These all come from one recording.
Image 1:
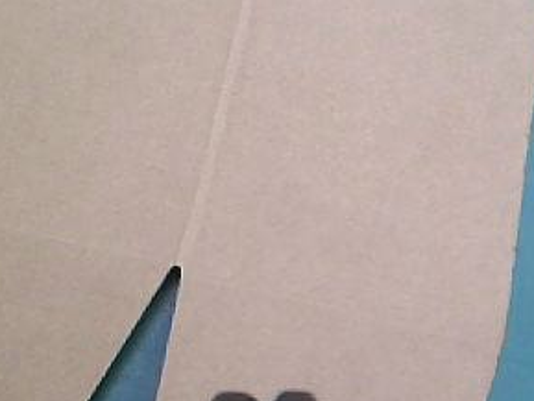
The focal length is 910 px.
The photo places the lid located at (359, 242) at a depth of 285 mm.
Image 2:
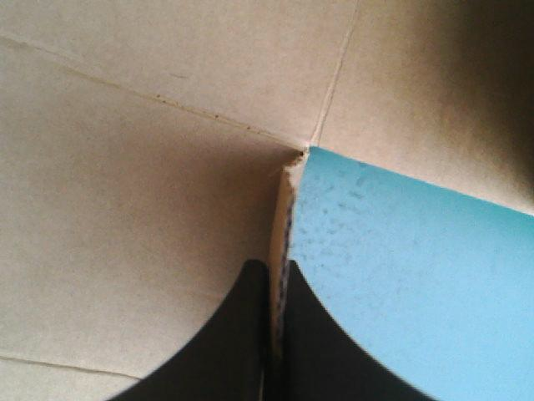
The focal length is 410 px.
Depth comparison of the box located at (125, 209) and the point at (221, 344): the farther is the box located at (125, 209).
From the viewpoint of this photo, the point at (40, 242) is 177 mm away.
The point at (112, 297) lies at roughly 194 mm from the camera.
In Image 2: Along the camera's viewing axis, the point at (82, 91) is 174 mm out.
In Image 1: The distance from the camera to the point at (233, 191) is 287 mm.
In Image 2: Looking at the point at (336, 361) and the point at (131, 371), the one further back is the point at (131, 371).
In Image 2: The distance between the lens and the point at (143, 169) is 186 mm.
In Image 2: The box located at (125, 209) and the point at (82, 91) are 54 mm apart.
